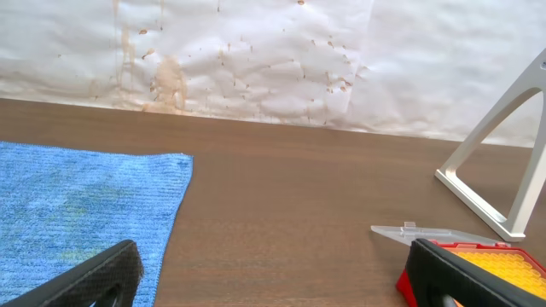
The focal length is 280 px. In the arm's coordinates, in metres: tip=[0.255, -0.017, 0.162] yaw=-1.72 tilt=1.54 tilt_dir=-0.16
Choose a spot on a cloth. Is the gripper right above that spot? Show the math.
Cloth: at (78, 214)
Going straight down, the gripper lands: below the image
Gap right in the image ≈ -0.203 m
Gap up in the image ≈ 0.162 m
Image right, in the arm's axes = (cos(yaw), sin(yaw)) = (cos(-1.72), sin(-1.72)) = (-0.149, -0.989)
Image up, in the arm's axes = (-sin(yaw), cos(yaw)) = (0.989, -0.149)
Move = gap right × image right + gap up × image up = -0.203 × (-0.149, -0.989) + 0.162 × (0.989, -0.149) = (0.190, 0.177) m
New position = tip + move = (0.255, -0.017) + (0.190, 0.177) = (0.445, 0.160) m
Length of the move = √(0.190² + 0.177²) = 0.260 m
Lined up (within 0.02 m)? 0.260 ≥ 0.02, so no
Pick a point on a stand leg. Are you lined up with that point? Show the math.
Stand leg: at (531, 177)
Going straight down, the gripper lands: below the image
Gap right in the image ≈ 0.349 m
Gap up in the image ≈ 0.257 m
Image right, in the arm's axes = (cos(yaw), sin(yaw)) = (cos(-1.72), sin(-1.72)) = (-0.149, -0.989)
Image up, in the arm's axes = (-sin(yaw), cos(yaw)) = (0.989, -0.149)
Move = gap right × image right + gap up × image up = 0.349 × (-0.149, -0.989) + 0.257 × (0.989, -0.149) = (0.202, -0.383) m
New position = tip + move = (0.255, -0.017) + (0.202, -0.383) = (0.457, -0.400) m
Length of the move = √(0.202² + (-0.383)²) = 0.433 m
Lined up (within 0.02 m)? 0.433 ≥ 0.02, so no
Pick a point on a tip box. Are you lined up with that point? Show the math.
Tip box: at (499, 259)
Going straight down, the gripper lands: below the image
Gap right in the image ≈ 0.243 m
Gap up in the image ≈ 0.137 m
Image right, in the arm's axes = (cos(yaw), sin(yaw)) = (cos(-1.72), sin(-1.72)) = (-0.149, -0.989)
Image up, in the arm's axes = (-sin(yaw), cos(yaw)) = (0.989, -0.149)
Move = gap right × image right + gap up × image up = 0.243 × (-0.149, -0.989) + 0.137 × (0.989, -0.149) = (0.099, -0.261) m
New position = tip + move = (0.255, -0.017) + (0.099, -0.261) = (0.354, -0.278) m
Length of the move = √(0.099² + (-0.261)²) = 0.279 m
Lined up (within 0.02 m)? 0.279 ≥ 0.02, so no
